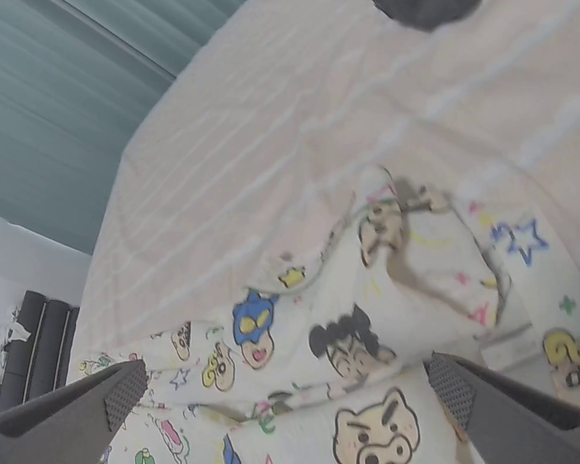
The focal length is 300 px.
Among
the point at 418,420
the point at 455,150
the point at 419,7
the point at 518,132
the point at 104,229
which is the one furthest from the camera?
the point at 104,229

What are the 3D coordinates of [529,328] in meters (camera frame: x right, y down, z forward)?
(0.118, 0.049, 0.125)

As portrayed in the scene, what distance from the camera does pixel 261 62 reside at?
52.0 centimetres

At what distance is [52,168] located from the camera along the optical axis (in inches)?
63.49

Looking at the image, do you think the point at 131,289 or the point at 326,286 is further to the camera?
the point at 131,289

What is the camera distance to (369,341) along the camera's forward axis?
146 millimetres

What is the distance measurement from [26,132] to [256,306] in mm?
2029

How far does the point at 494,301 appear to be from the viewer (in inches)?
5.27

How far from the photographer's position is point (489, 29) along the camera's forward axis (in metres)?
0.195

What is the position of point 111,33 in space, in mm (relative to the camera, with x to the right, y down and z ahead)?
(-856, -941, 1146)

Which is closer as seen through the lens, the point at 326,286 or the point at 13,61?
the point at 326,286

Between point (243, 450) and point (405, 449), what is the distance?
10.4 centimetres

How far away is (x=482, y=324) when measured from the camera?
0.438 ft

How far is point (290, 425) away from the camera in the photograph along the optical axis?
165 mm

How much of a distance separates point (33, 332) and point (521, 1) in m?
2.533

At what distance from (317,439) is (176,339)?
8.13 inches

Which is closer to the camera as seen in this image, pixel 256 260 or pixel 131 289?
pixel 256 260

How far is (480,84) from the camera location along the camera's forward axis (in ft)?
0.619

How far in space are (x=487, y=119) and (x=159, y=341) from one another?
0.379 meters

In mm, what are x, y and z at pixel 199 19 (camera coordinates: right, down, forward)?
(-426, -999, 1213)

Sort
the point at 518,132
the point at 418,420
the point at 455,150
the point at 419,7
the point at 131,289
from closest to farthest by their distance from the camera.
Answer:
the point at 418,420 → the point at 518,132 → the point at 455,150 → the point at 419,7 → the point at 131,289

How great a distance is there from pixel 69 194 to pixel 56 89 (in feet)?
2.501

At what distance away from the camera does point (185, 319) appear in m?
0.338
